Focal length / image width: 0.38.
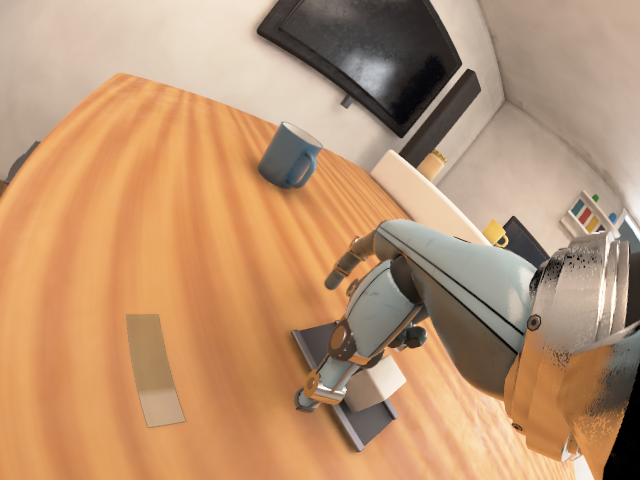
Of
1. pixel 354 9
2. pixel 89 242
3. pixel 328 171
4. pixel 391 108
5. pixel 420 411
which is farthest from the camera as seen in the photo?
pixel 391 108

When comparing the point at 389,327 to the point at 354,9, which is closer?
the point at 389,327

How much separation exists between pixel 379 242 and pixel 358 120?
5.699 feet

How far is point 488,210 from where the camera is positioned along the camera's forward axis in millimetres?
2401

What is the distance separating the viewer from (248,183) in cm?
35.5

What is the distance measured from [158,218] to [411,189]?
92.9 centimetres

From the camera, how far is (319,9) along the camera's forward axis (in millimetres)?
816

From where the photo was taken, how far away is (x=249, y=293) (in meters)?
0.207

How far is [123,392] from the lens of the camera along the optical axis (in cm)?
8.6

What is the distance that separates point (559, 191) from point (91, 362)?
11.068ft

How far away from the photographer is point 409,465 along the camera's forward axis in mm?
143

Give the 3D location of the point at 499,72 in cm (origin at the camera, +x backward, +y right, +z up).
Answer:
(-173.8, 205.4, 191.7)

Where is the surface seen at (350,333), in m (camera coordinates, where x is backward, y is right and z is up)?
(-0.111, 0.015, -0.046)

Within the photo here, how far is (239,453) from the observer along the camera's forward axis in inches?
3.95

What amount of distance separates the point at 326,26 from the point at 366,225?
1.140 m

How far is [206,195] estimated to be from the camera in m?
0.270

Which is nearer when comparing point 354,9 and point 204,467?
point 204,467

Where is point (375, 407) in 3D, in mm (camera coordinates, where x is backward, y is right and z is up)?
(-180, 51, -154)

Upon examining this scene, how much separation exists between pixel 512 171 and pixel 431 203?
239.1 centimetres

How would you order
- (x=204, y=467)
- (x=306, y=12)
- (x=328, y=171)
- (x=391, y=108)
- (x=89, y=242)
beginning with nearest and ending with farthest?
(x=204, y=467) < (x=89, y=242) < (x=328, y=171) < (x=306, y=12) < (x=391, y=108)

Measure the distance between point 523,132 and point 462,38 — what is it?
1.564 m

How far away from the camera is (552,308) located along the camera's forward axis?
0.112ft

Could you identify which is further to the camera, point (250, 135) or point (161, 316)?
point (250, 135)
